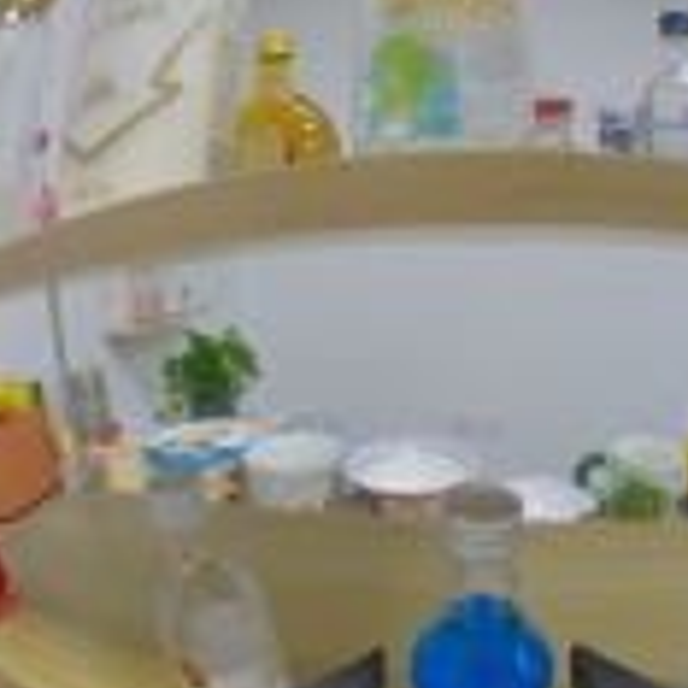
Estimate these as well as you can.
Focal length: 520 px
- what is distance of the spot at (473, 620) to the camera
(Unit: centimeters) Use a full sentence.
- Relative to the camera, the spot at (473, 620) sits at a depth of 11.0 cm.
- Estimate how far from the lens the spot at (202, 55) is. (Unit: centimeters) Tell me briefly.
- The spot at (202, 55) sits 11.2 cm from the camera.
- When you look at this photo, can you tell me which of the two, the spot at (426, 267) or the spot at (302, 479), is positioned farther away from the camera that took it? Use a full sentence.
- Of the spot at (426, 267) and the spot at (302, 479), the one farther from the camera is the spot at (426, 267).
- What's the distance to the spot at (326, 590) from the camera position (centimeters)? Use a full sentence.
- From the look of it, the spot at (326, 590) is 23.1 cm from the camera.
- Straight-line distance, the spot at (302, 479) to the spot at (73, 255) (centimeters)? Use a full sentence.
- The vector from the spot at (302, 479) to the spot at (73, 255) has a length of 48.4 cm.
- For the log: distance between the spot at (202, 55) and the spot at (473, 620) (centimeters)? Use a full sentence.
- The estimated distance from the spot at (473, 620) to the spot at (202, 55) is 15.8 cm.
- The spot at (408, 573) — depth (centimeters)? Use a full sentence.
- In camera coordinates, the spot at (408, 573) has a depth of 23.8 cm.
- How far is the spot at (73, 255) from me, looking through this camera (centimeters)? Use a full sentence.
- Relative to the camera, the spot at (73, 255) sits at a depth of 9.2 cm.
